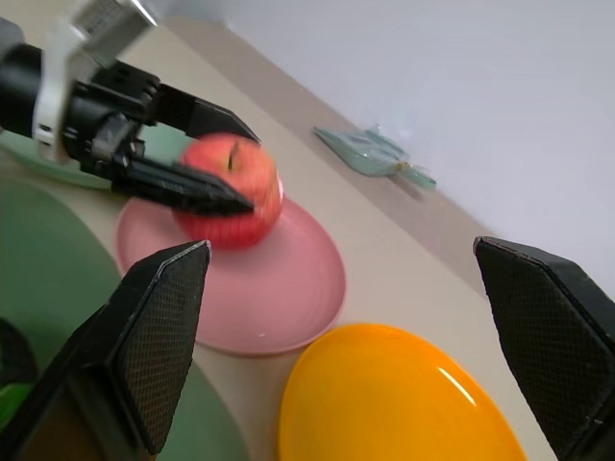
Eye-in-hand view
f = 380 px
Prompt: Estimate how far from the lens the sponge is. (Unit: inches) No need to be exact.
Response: No sponge visible

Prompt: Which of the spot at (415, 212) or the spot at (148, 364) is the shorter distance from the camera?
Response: spot at (148, 364)

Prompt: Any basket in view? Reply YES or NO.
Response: NO

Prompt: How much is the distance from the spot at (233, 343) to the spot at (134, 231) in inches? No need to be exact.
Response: 5

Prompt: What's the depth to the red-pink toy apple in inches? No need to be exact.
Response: 9

